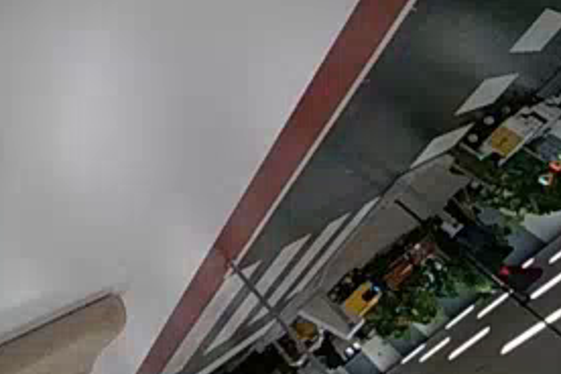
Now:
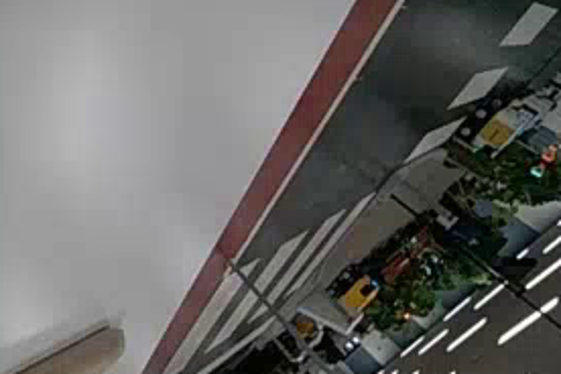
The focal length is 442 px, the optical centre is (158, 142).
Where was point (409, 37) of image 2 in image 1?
[418, 40]
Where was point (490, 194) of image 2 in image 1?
[497, 202]
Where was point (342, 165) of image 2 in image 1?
[347, 169]
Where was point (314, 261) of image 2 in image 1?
[316, 264]
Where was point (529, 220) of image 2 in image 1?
[535, 229]
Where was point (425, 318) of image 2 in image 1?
[427, 325]
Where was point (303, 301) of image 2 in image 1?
[304, 305]
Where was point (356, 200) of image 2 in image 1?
[360, 204]
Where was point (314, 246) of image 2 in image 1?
[316, 250]
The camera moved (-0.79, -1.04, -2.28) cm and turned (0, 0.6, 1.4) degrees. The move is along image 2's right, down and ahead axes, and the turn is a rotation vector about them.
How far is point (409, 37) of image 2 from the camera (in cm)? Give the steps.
Match in image 1: (418, 40)
Lens distortion: small
With the camera's turn undone = (418, 40) rotated by (0, -0.6, -1.4) degrees = (409, 34)
Shift in y = 34 - 37 = -3 px, too small to triangulate
Estimated depth ≈ 308.4 cm
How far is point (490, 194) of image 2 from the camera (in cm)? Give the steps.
Match in image 1: (497, 202)
Lens distortion: small
With the camera's turn undone = (497, 202) rotated by (0, -0.6, -1.4) degrees = (491, 193)
Shift in x = 491 - 490 = 1 px, too small to triangulate
Estimated depth ≈ 762.8 cm
